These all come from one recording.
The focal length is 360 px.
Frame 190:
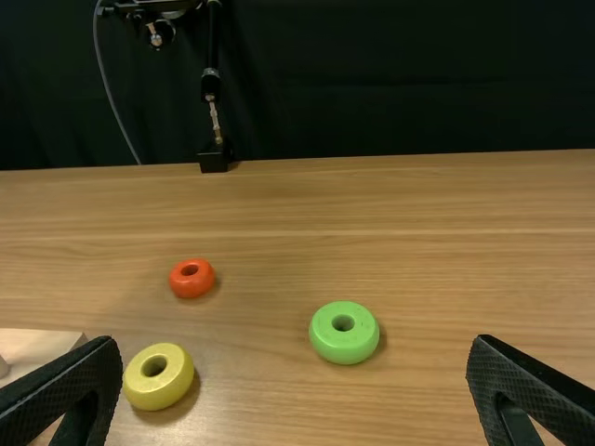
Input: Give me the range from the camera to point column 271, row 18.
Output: I'd say 63.1 cm.
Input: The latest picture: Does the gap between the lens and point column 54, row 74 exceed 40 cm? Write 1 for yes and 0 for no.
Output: 1
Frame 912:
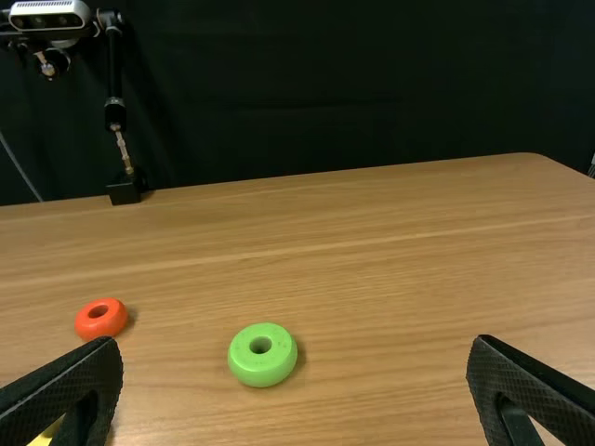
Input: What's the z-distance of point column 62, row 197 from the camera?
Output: 72.2 cm from the camera.
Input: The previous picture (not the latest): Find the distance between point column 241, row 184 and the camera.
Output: 55.2 cm from the camera.
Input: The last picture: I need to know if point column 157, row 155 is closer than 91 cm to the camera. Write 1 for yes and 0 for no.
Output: 1
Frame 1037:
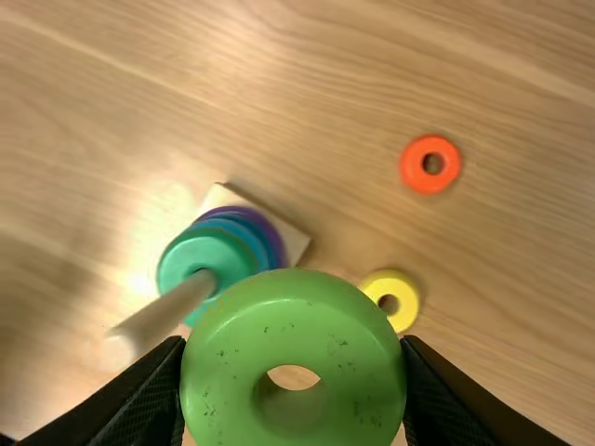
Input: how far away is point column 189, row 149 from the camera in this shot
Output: That's 29.0 cm.
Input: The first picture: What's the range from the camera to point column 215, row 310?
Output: That's 32.7 cm.
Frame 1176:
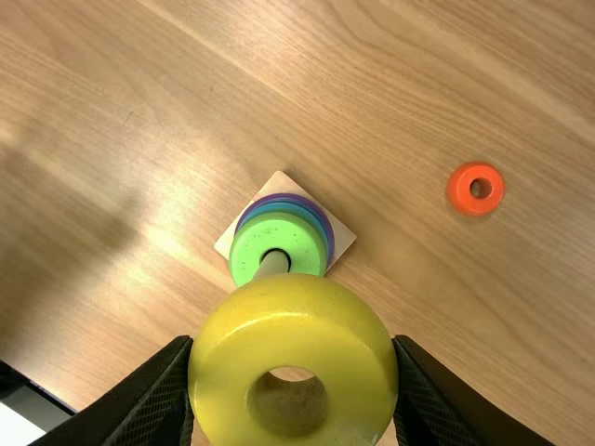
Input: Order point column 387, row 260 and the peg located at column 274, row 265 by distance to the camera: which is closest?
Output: Pretty sure it's the peg located at column 274, row 265.
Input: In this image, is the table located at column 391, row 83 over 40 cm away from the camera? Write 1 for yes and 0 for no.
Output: 0
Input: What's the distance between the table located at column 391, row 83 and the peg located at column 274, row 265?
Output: Just about 20.6 cm.
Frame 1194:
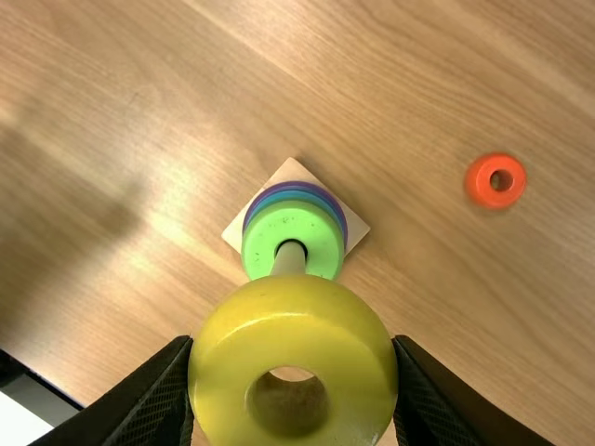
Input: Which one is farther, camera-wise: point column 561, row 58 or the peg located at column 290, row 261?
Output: Point column 561, row 58 is further.
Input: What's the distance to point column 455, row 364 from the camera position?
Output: It's about 30.6 cm away.
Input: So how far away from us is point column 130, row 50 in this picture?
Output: About 29.1 cm from the camera.
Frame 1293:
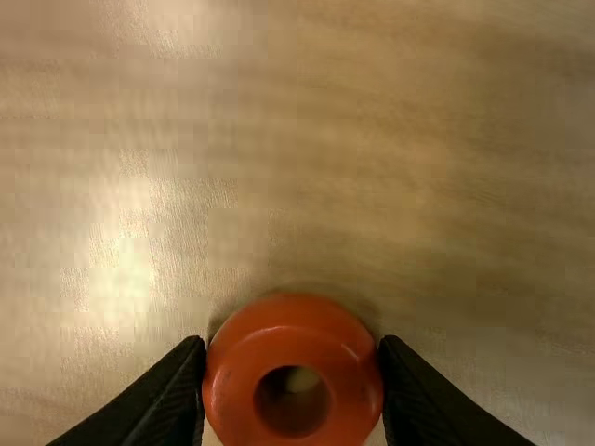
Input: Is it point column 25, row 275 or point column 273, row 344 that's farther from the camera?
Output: It's point column 25, row 275.
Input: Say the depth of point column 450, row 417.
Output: I'd estimate 5.5 cm.
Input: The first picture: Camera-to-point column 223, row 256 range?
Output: That's 39.7 cm.
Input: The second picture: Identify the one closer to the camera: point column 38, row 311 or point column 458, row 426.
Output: Point column 458, row 426 is the nearer one.
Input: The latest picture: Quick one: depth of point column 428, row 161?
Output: 8.8 cm.
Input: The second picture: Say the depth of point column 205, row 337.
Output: Somewhere near 31.5 cm.
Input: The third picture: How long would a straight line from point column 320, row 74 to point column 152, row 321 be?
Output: Estimated: 22.6 cm.
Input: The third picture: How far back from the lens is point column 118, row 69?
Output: 28.8 cm or so.
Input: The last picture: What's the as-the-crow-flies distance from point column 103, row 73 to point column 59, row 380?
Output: About 8.6 cm, straight-line.
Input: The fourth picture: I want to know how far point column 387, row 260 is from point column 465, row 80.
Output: Looks like 16.3 cm.
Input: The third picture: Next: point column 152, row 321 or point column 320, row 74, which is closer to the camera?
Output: Looks like point column 152, row 321.
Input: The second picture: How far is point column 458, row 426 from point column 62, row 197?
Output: approx 77.5 cm
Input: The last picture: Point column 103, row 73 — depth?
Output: Roughly 8.8 cm.
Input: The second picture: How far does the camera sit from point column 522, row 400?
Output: 7.2 cm or so.
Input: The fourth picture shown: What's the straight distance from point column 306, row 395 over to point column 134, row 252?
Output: Close to 26.6 cm.
